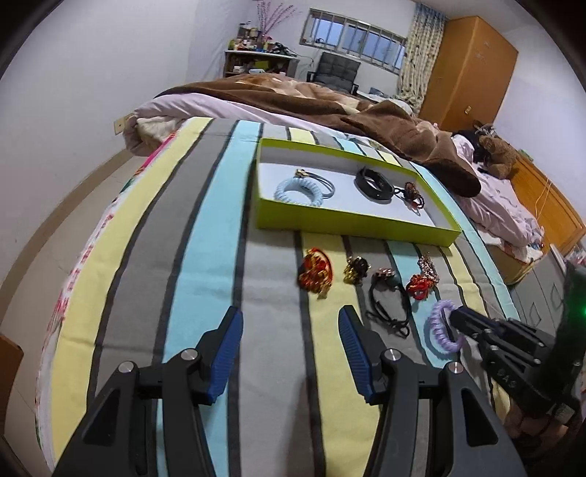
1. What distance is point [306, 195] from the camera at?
259 mm
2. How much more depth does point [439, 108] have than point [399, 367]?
1392 mm
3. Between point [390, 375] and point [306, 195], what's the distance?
223 mm
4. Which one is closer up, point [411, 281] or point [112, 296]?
point [112, 296]
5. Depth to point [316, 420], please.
114 mm
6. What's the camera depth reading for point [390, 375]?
67 mm
